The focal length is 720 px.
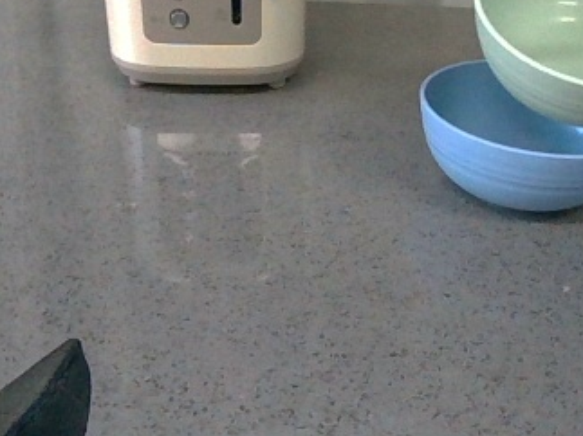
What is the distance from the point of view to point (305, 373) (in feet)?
1.036

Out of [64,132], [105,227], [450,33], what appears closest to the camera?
[105,227]

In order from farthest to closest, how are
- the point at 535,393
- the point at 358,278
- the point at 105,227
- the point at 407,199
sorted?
the point at 407,199 > the point at 105,227 > the point at 358,278 > the point at 535,393

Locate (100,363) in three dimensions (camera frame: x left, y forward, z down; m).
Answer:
(0.084, 0.318, 0.064)

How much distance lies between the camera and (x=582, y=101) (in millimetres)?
363

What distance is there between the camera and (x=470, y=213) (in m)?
0.425

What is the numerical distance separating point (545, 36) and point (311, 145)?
16.6 centimetres

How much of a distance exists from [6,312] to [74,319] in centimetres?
3.4

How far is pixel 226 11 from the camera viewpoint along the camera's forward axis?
0.517m

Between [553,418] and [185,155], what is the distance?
11.13 inches

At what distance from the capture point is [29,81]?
1.885 feet

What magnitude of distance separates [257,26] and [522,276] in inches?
10.62

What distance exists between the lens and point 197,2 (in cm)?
51.3

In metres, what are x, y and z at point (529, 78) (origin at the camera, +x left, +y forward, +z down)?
(-0.124, 0.370, -0.073)

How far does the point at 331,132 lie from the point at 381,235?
0.429 feet

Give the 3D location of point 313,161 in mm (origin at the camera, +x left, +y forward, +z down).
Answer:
(-15, 475, -37)

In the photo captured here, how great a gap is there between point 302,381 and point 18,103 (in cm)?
34.7

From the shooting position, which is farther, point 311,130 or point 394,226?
point 311,130

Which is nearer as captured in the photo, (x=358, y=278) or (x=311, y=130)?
(x=358, y=278)

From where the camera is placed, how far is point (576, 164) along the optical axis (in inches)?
14.75

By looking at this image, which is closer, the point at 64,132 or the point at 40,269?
the point at 40,269

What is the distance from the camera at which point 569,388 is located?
311 millimetres

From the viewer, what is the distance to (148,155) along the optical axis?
0.475 metres
